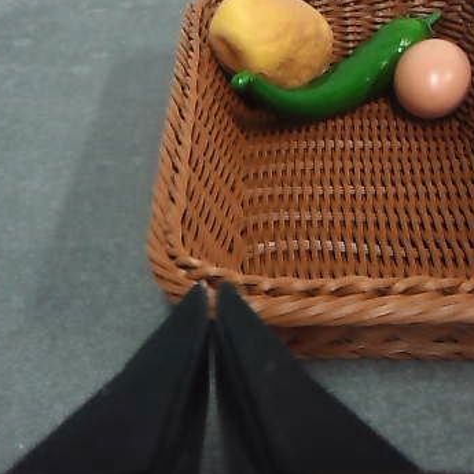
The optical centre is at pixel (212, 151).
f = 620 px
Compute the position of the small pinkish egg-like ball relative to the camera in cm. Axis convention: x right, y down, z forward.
(12.5, -4.2, 35.7)

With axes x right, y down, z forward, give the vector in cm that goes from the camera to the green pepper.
(7.8, -4.5, 37.9)

